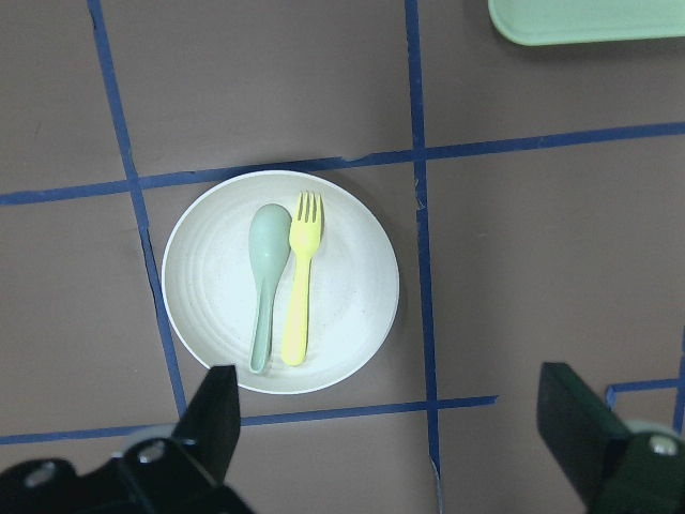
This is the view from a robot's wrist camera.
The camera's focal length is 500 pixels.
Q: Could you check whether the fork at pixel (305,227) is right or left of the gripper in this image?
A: left
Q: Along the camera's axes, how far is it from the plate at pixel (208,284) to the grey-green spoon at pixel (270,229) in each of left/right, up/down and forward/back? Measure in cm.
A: 6.1 right; 4.7 up; 3.2 back
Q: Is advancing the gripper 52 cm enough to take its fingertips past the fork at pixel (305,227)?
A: yes
